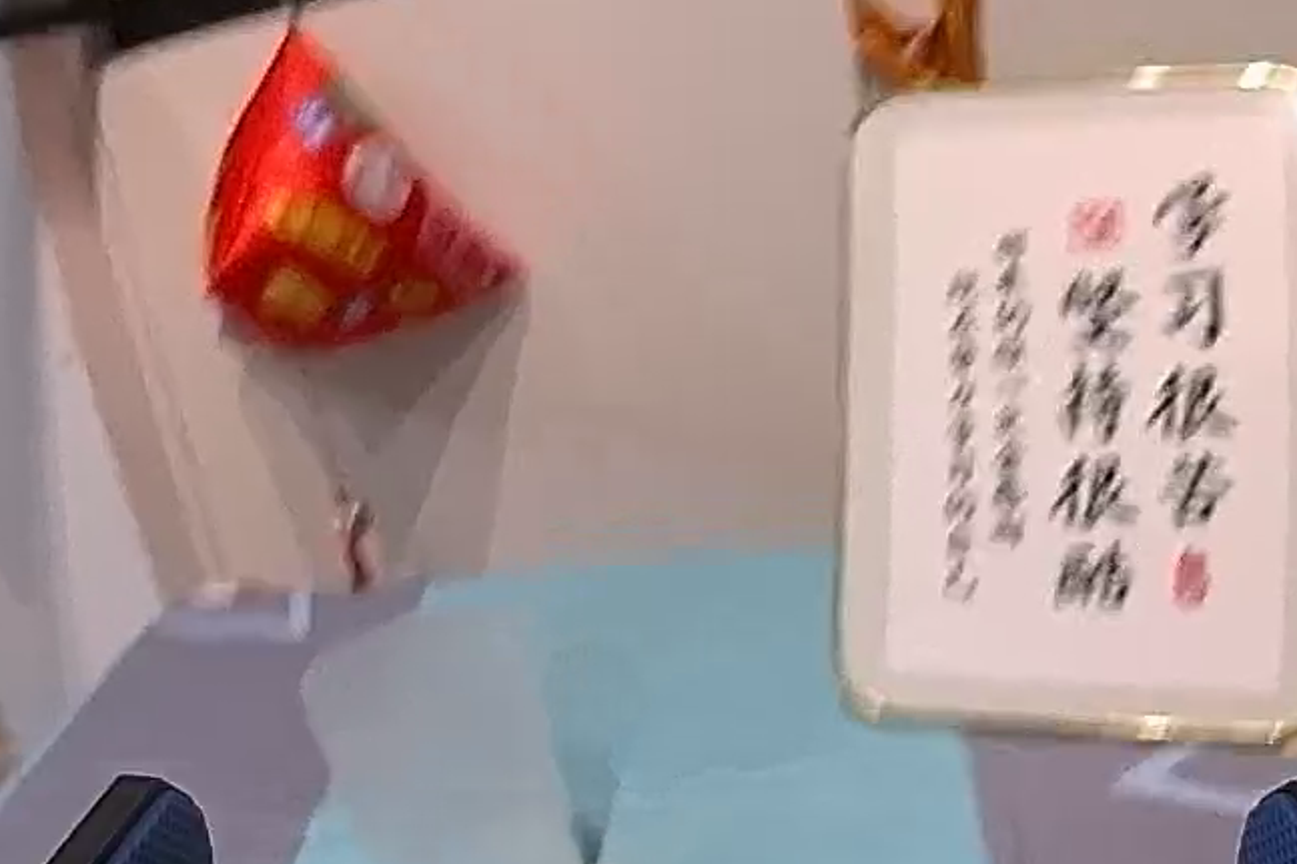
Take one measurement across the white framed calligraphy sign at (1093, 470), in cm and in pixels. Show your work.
Real size ≈ 24.0 cm
Edge pixels: (1088, 729), (1102, 87)
Size in the image = √((1102 - 1088)² + (729 - 87)²) = 642 px
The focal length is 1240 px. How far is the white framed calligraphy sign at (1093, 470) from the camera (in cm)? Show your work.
Distance = focal length · real size / size in the image = 1240 · 24.0 / 642 = 46.4 cm
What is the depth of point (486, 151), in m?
0.76
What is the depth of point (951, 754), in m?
0.44
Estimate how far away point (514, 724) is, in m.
0.37
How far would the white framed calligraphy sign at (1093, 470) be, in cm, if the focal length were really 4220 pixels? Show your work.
Distance = focal length · real size / size in the image = 4220 · 24.0 / 642 = 157.8 cm
